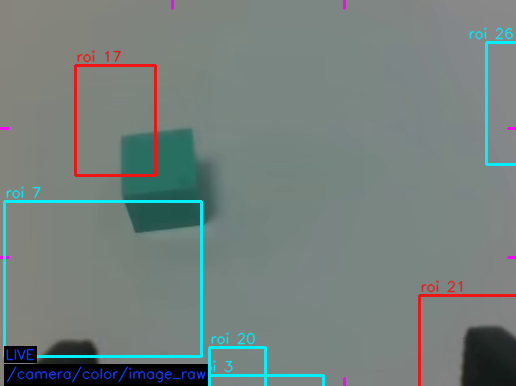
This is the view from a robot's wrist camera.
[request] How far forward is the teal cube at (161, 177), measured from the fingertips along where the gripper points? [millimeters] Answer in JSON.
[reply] {"estimate_mm": 201}
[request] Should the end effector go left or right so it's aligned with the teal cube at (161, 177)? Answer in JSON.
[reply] {"estimate": "left"}
